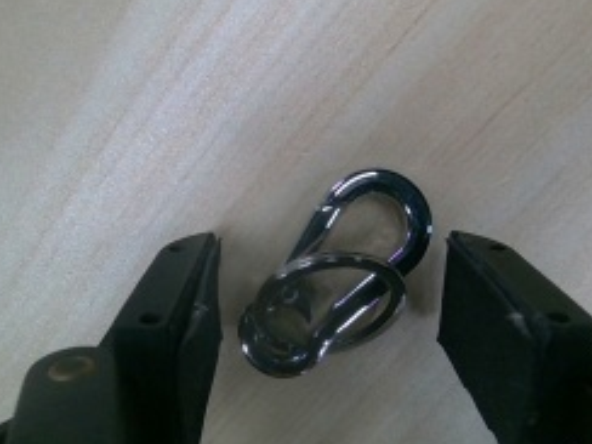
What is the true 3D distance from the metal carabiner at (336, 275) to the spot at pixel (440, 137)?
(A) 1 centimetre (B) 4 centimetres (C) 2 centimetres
(B)
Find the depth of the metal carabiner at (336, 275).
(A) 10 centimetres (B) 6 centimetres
(A)
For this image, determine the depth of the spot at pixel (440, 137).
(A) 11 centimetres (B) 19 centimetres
(A)
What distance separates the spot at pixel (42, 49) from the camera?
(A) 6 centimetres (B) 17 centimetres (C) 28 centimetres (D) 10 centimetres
(D)
